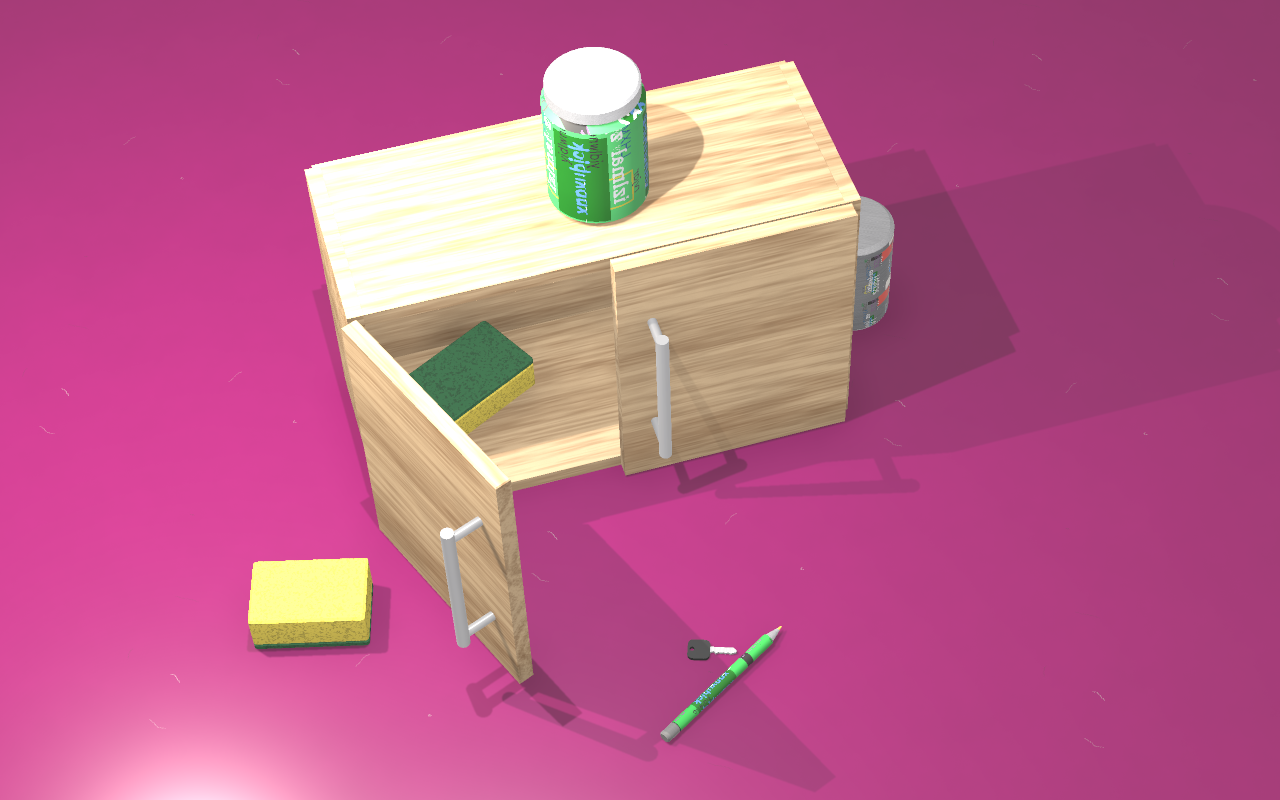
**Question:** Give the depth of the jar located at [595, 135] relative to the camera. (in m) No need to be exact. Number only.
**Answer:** 1.8

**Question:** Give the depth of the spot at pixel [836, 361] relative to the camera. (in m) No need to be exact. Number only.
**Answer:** 2.0

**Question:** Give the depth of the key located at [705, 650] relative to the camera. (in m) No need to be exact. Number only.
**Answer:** 2.0

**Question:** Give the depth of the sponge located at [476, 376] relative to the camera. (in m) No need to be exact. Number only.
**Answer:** 2.1

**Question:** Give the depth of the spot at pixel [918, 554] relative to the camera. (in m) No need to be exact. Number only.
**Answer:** 2.0

